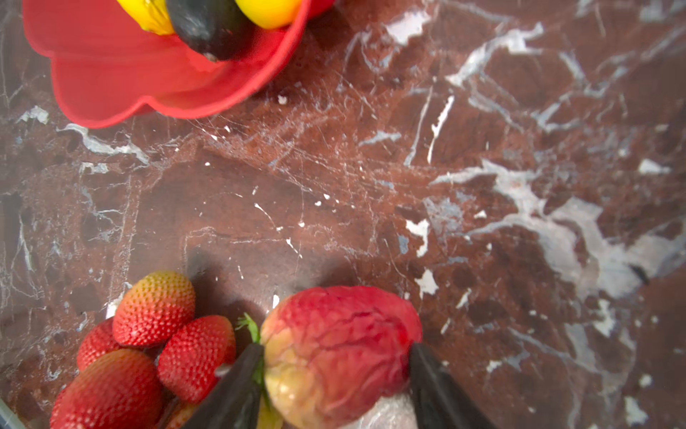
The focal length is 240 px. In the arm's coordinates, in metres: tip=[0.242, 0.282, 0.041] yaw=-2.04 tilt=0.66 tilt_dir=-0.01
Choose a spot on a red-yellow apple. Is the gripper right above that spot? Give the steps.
Red-yellow apple: pixel (334, 345)
Spot straight below the gripper: (331, 354)
Error right in the picture ≈ 0.005 m
Error up in the picture ≈ 0.007 m
Picture right, in the arm's axes = (cos(yaw), sin(yaw)) = (cos(-2.04), sin(-2.04)) = (-0.452, -0.892)
Picture up, in the arm's axes = (-sin(yaw), cos(yaw)) = (0.892, -0.452)
Move = error right * picture right + error up * picture up = 0.005 * (-0.452, -0.892) + 0.007 * (0.892, -0.452) = (0.004, -0.008) m
Goal = tip + move = (0.242, 0.282) + (0.004, -0.008) = (0.246, 0.274) m
Distance to move = sqrt(0.004^2 + (-0.008)^2) = 0.009 m
Lined up (within 0.02 m)? 0.009 < 0.02, so yes
